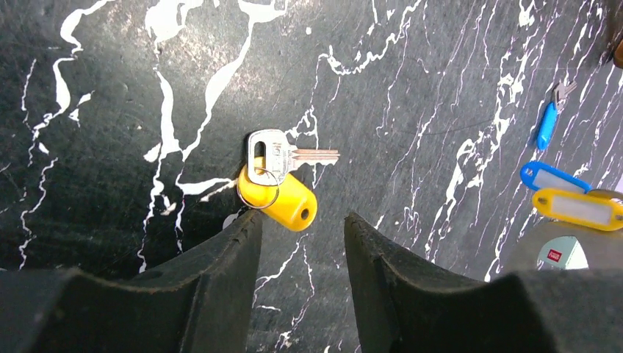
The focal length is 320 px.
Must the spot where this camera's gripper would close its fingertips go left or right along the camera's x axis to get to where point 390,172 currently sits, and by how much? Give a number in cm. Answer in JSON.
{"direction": "right", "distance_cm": 5.5}

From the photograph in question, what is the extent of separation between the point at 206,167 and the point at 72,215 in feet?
0.160

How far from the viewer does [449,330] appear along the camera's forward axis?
0.049 metres

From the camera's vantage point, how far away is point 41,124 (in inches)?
3.83

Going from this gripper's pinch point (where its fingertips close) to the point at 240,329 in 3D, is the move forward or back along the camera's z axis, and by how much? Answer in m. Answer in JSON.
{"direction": "back", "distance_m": 0.041}

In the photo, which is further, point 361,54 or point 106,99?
point 361,54

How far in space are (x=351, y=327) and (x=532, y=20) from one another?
0.883 ft

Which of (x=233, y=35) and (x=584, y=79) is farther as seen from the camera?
(x=584, y=79)

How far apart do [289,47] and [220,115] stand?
0.042m

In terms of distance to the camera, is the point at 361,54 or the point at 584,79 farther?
the point at 584,79

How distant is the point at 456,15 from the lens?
0.192 m

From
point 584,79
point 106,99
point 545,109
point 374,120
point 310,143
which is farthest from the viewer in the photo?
point 584,79

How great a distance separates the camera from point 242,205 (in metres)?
0.145

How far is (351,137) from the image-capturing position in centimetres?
17.1

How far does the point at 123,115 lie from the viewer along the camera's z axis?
4.28 inches

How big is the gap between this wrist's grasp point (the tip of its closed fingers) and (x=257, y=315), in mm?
63

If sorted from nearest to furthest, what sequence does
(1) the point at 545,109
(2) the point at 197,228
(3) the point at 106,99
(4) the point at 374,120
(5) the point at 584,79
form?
(3) the point at 106,99 → (2) the point at 197,228 → (4) the point at 374,120 → (1) the point at 545,109 → (5) the point at 584,79

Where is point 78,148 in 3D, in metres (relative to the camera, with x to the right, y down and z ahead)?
(-0.075, -0.010, 0.104)

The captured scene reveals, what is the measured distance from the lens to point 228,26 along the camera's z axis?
0.120 meters

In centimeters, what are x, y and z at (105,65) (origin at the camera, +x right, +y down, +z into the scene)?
(-6.5, -3.7, 10.2)

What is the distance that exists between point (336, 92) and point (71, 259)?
0.130 m

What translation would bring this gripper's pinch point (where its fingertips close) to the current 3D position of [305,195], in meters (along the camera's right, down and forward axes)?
(0.002, -0.010, 0.008)

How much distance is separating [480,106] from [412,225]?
0.336 feet

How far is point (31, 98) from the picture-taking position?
0.309ft

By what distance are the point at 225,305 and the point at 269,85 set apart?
0.089m

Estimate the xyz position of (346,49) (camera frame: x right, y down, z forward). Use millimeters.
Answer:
(20, -63, 153)

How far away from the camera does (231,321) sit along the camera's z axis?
9.6 cm
